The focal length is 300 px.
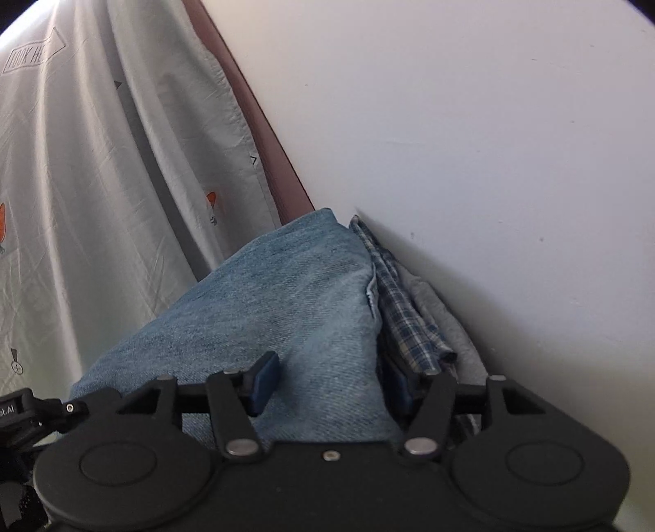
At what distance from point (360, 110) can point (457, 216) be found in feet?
0.293

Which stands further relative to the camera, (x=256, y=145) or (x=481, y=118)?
(x=256, y=145)

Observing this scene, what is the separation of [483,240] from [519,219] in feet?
0.102

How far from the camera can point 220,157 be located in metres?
0.356

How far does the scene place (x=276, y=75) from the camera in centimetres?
23.6

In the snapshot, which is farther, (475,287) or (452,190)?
(475,287)

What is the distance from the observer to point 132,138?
0.293 metres

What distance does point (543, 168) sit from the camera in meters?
0.084

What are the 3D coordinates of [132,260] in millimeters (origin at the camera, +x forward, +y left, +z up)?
(347, 274, 33)

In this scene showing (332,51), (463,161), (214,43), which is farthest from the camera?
(214,43)

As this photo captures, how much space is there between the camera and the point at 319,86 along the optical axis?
187mm

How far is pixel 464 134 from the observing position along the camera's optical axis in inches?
4.33

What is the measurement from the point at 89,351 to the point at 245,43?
48.0 centimetres

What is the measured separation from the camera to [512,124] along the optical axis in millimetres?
85

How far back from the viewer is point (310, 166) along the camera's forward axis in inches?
12.59

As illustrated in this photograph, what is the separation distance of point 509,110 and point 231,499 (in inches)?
5.26

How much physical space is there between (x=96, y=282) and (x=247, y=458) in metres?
0.428

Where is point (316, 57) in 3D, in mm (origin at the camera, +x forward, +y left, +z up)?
(163, 13, 154)

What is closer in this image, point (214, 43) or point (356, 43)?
point (356, 43)

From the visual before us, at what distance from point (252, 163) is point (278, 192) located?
2.27 inches

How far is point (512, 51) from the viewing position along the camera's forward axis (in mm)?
63

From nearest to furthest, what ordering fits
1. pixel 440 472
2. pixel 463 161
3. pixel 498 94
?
pixel 440 472 < pixel 498 94 < pixel 463 161

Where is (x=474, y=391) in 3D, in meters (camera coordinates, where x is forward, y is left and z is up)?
(0.083, -0.043, -0.033)
